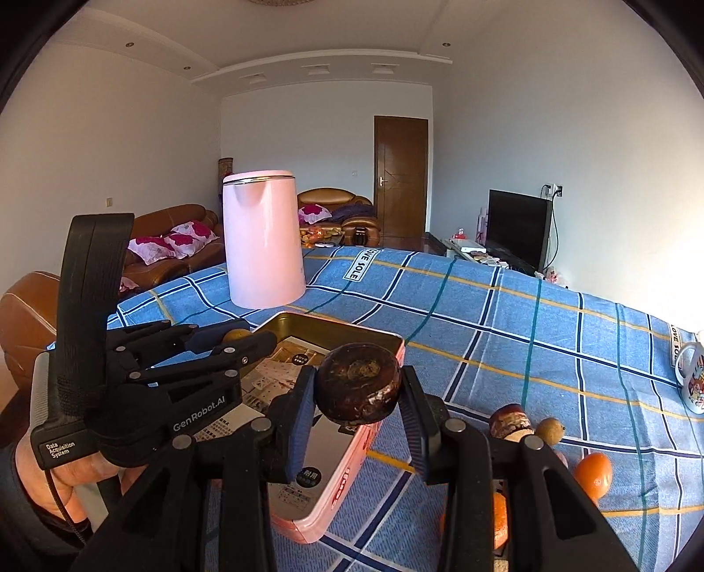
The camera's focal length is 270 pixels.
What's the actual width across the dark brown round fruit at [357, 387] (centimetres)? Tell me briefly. Just about 3.4 centimetres.
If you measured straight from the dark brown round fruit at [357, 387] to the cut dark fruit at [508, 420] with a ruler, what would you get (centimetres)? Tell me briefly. ~15.3 centimetres
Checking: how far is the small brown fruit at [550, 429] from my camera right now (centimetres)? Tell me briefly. Looks like 16.6 centimetres.
